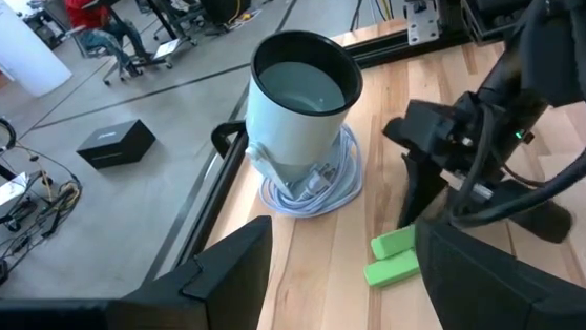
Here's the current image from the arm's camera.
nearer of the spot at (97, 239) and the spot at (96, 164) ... the spot at (97, 239)
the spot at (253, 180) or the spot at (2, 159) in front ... the spot at (253, 180)
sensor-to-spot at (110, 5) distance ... 361 centimeters
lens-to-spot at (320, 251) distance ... 38 centimeters
